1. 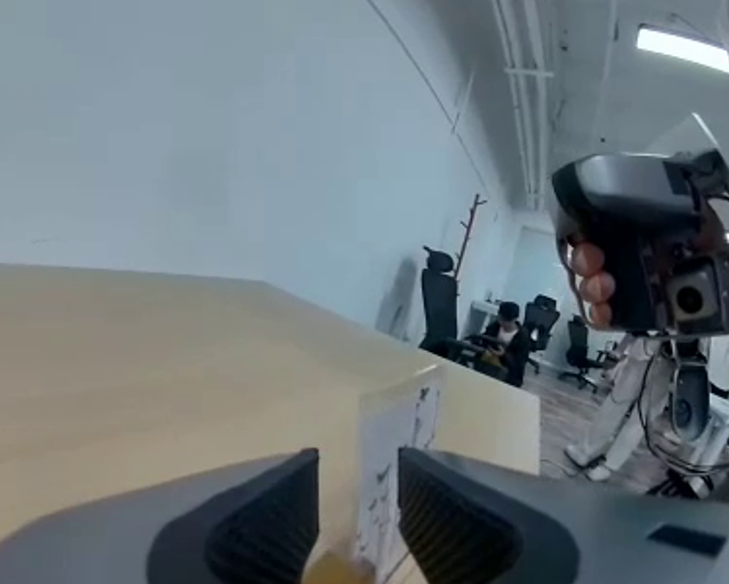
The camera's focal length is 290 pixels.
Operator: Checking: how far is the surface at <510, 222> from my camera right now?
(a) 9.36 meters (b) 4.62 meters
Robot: (b)
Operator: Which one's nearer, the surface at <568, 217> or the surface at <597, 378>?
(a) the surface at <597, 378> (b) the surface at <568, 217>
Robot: (b)
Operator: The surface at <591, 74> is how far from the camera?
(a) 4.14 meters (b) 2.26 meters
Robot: (b)
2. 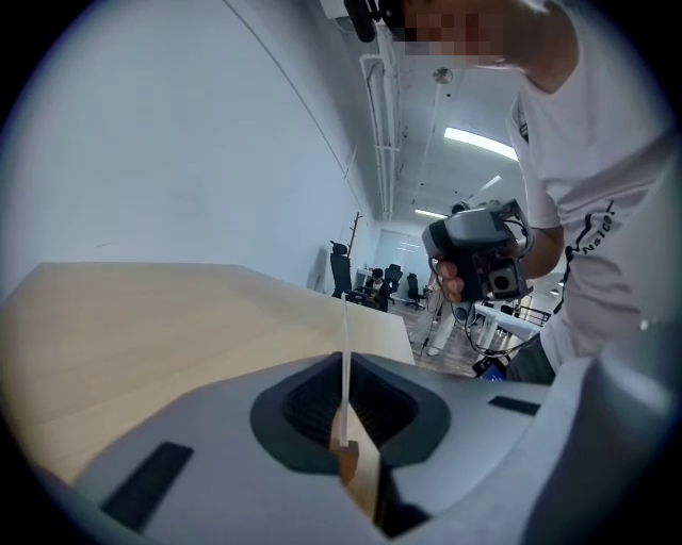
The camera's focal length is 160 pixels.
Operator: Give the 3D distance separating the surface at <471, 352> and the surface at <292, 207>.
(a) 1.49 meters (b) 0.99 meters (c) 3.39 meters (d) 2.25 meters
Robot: (c)
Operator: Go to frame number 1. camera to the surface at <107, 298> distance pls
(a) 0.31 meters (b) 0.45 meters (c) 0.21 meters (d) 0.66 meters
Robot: (b)
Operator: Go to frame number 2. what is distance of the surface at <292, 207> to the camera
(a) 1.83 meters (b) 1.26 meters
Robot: (b)
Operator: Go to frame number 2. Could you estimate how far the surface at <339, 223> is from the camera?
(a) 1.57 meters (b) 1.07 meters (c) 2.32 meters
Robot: (c)
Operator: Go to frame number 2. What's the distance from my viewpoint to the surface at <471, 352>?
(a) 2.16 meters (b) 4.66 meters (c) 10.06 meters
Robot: (a)
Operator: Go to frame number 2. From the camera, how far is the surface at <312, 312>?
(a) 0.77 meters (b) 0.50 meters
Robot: (b)
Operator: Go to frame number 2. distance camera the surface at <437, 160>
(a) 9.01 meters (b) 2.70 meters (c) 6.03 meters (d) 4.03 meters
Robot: (b)
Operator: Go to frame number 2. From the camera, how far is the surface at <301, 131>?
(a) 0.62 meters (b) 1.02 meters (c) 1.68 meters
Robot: (b)
